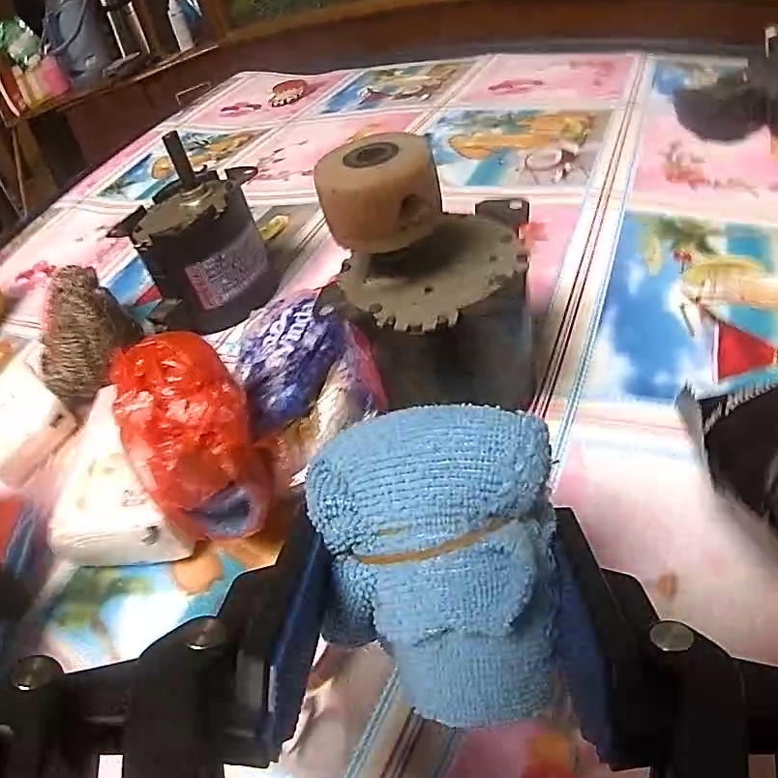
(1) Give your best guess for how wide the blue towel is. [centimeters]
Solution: 3.9 centimetres.
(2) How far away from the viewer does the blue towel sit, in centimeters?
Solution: 9.6 centimetres.
